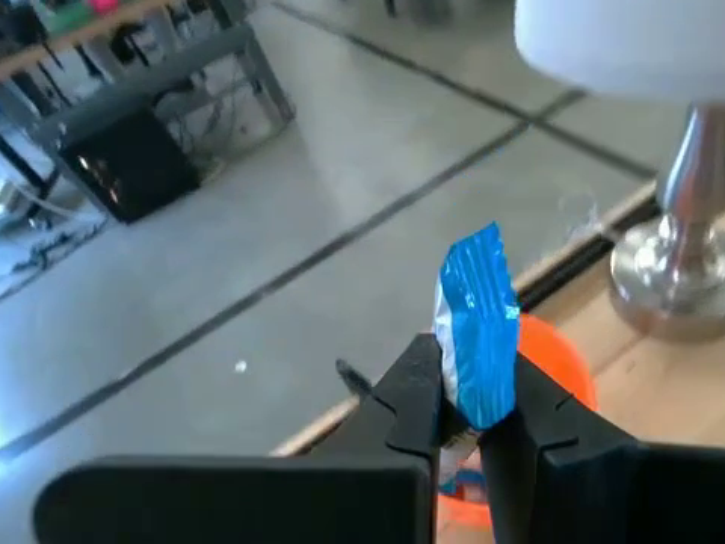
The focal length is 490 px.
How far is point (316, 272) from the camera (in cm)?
206.8
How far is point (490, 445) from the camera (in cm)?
8.1
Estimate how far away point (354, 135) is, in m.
2.78
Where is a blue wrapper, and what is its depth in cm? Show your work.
Position in the image: (476, 307)
Edges: (471, 423), (480, 230)
Apparent span = √((480 - 471)² + (423 - 230)²) = 193 px
Real span ≈ 3.2 cm
Depth = focal length · real span / apparent span = 490 · 3.2 / 193 = 8.1 cm
